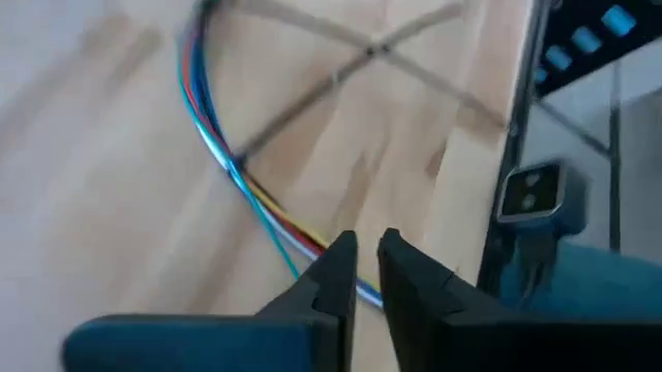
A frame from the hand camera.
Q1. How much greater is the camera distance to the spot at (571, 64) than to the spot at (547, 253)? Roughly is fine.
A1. 347 mm

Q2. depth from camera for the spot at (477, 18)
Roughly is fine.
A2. 308 mm

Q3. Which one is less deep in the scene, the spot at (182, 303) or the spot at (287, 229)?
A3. The spot at (182, 303)

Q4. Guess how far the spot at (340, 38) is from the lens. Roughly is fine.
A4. 237 mm

